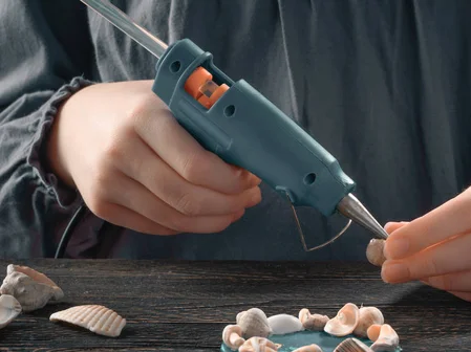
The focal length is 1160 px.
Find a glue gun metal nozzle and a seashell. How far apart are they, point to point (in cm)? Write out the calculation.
Glue gun metal nozzle: at (361, 216), depth ≈ 60.7 cm
Seashell: at (92, 320), depth ≈ 57.4 cm
Gap across the image ≈ 14.4 cm
Depth gap = 60.7 - 57.4 = 3.3 cm
Straight-line distance = sqrt(gap across the image^2 + depth gap^2) = sqrt(14.4^2 + 3.3^2) = 14.8 cm
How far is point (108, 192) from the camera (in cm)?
68.3
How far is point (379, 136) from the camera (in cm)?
79.0
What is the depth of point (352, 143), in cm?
79.5
